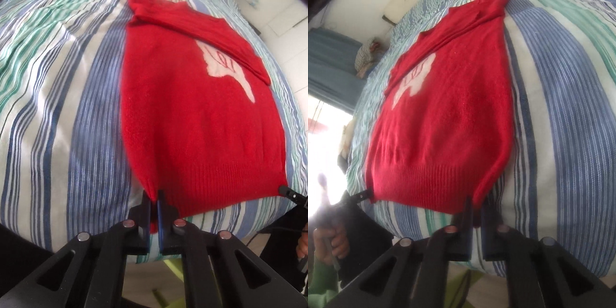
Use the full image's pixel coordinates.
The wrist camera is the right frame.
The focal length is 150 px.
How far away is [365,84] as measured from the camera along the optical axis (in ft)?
3.62

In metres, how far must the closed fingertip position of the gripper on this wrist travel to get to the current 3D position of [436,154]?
0.06

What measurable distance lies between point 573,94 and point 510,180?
7.8 cm

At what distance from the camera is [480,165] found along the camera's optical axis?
0.357 ft

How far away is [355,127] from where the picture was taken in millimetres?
721

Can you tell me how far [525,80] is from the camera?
0.10 m

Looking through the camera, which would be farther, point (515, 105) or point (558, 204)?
point (515, 105)

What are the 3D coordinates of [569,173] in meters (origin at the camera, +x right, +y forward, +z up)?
(0.063, 0.069, -0.011)

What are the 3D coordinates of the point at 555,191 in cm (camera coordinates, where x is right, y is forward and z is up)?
(5.6, 7.3, -2.2)

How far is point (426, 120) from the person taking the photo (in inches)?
6.52

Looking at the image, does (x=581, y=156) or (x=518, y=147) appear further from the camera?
(x=518, y=147)

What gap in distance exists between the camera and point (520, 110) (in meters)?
0.10

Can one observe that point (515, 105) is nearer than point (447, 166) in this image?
Yes

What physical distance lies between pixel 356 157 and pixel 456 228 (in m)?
0.50

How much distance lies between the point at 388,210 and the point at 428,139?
0.429 ft

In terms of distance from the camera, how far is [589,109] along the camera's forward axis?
0.06 meters

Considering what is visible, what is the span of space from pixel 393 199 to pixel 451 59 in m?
0.20

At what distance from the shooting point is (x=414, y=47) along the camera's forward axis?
340 millimetres

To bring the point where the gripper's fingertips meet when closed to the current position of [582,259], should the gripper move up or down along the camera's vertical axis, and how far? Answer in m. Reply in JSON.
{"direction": "down", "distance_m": 0.025}

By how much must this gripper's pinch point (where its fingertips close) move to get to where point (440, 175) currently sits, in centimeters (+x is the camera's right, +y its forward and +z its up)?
(-3.2, 0.1, 2.5)

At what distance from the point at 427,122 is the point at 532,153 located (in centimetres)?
11.9

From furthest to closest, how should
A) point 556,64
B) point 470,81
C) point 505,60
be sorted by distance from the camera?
point 470,81 > point 505,60 > point 556,64

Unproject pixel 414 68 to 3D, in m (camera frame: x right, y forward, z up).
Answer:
(-0.102, 0.256, 0.180)

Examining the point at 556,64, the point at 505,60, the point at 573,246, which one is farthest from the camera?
the point at 505,60

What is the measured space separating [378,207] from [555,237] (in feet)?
0.85

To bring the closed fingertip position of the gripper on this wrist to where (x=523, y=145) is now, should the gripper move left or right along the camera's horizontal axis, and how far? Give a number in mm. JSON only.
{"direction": "right", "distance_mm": 29}

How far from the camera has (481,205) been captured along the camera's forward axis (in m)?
0.10
